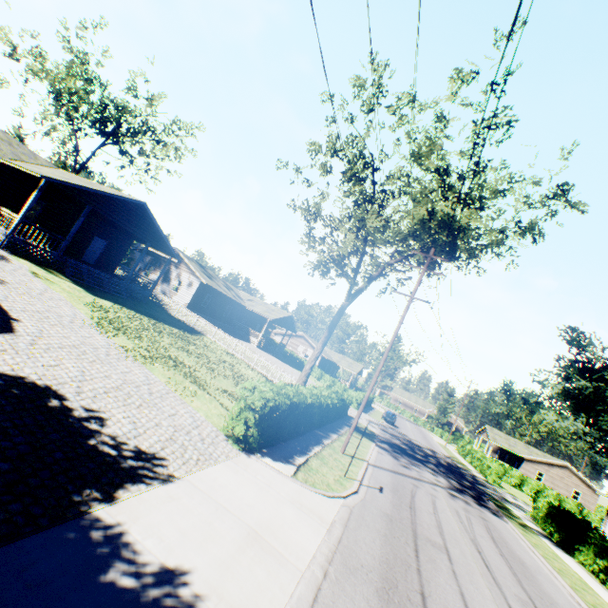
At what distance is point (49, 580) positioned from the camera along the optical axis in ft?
11.9

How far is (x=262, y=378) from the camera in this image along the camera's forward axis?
2448cm

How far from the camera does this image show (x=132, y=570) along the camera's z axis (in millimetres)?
4234

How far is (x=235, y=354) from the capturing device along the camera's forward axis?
87.6 ft

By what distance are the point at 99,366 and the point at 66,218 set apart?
60.7 ft

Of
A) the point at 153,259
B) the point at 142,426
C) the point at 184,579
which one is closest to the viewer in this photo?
the point at 184,579

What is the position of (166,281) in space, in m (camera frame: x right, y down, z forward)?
(-16.19, -2.63, 35.84)

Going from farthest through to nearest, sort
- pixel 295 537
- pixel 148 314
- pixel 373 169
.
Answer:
pixel 148 314
pixel 373 169
pixel 295 537

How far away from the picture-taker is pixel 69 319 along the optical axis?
12.1 metres

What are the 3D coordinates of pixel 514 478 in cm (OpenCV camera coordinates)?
(2909, 2410, 4203)

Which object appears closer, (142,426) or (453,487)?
(142,426)

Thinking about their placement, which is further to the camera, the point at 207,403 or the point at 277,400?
the point at 207,403

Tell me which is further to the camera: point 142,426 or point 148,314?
point 148,314

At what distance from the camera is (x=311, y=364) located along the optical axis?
72.2ft

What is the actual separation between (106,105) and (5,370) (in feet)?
124

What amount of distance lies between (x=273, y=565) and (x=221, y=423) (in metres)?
6.10

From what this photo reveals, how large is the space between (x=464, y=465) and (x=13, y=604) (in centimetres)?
4352

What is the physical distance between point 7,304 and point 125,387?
16.8 ft

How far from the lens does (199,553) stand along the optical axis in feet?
16.6

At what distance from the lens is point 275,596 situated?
16.4 feet

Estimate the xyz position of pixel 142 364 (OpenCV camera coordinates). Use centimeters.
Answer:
(-646, 242, 1220)

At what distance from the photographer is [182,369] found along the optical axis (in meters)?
14.5

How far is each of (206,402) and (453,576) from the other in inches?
381
